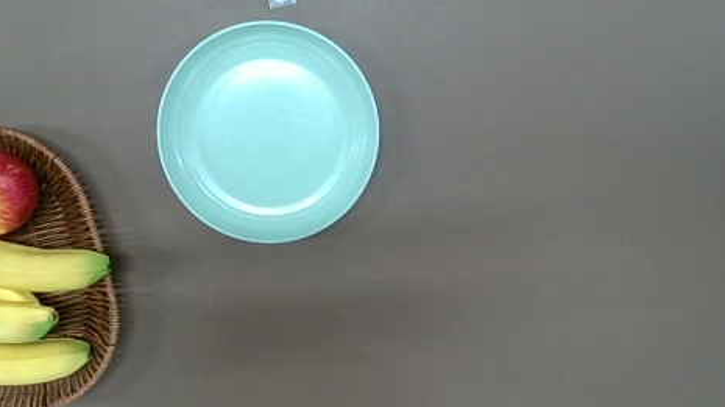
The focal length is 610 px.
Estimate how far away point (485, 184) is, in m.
0.566
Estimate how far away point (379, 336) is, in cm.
59.3
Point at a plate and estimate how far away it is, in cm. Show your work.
Position in the image: (267, 114)
Edges: (158, 131), (379, 131)
Size in pixels = 379 - 158 = 221 px
Real size ≈ 19.7 cm
Distance from the camera = focal length · real size / size in pixels = 610 · 19.7 / 221 = 54.4 cm
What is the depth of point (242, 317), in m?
0.592
